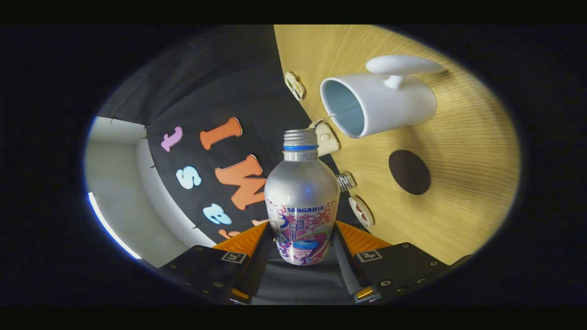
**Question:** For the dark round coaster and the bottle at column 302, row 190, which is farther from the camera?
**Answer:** the dark round coaster

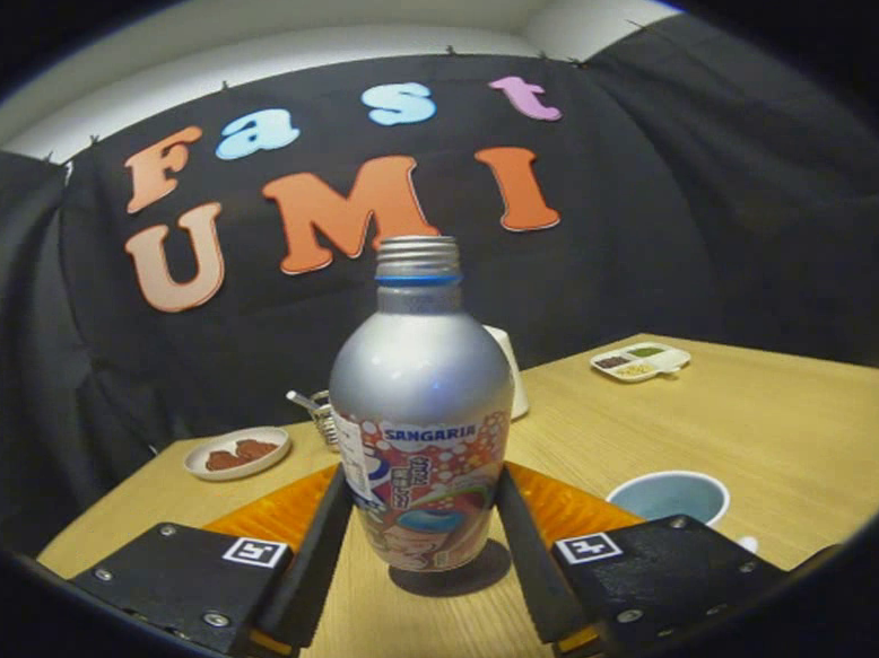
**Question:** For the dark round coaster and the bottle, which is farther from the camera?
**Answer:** the dark round coaster

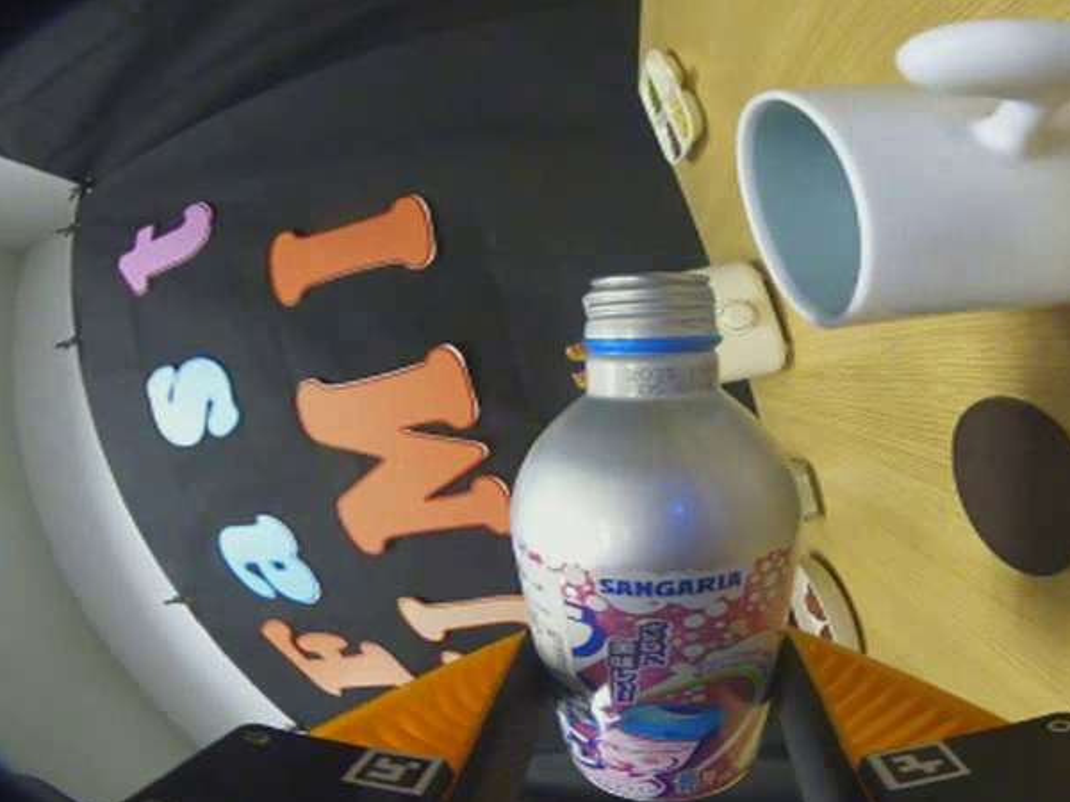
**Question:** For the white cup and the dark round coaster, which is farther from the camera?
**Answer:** the dark round coaster

